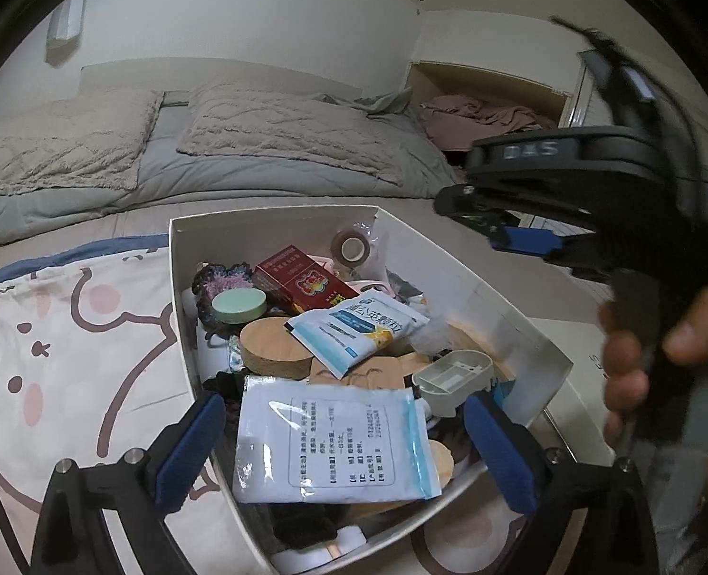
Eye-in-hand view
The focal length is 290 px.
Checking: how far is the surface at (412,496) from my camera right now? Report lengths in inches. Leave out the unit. 4.5
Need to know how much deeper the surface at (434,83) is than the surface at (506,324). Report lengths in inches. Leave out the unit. 37.7
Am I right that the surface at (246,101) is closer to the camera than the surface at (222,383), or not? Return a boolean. False
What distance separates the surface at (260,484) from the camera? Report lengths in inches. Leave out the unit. 4.0
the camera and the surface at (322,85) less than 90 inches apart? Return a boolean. True
